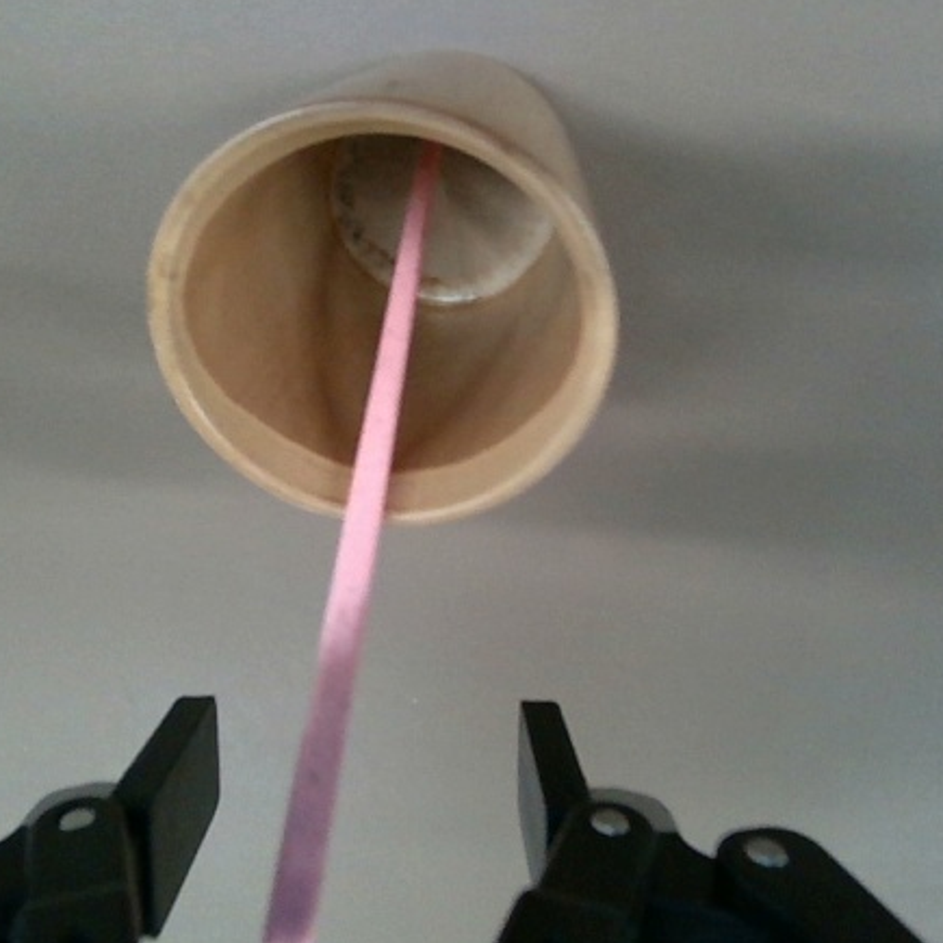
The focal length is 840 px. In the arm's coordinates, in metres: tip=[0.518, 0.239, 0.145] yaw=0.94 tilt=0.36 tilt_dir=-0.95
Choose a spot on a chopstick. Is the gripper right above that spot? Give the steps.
Chopstick: at (358, 608)
Spot straight below the gripper: (440, 422)
Error right in the picture ≈ -0.002 m
Error up in the picture ≈ 0.032 m, after correcting for the viewing angle (in raw pixels, the point is below the landing spot)
Picture right, in the arm's axes = (cos(yaw), sin(yaw)) = (cos(0.94), sin(0.94)) = (0.590, 0.808)
Picture up, in the arm's axes = (-sin(yaw), cos(yaw)) = (-0.808, 0.590)
Move = error right × picture right + error up × picture up = -0.002 × (0.590, 0.808) + 0.032 × (-0.808, 0.590) = (-0.027, 0.017) m
New position = tip + move = (0.518, 0.239) + (-0.027, 0.017) = (0.491, 0.256) m
Distance to move = √((-0.027)² + 0.017²) = 0.032 m
Lined up (within 0.02 m)? 0.032 ≥ 0.02, so no
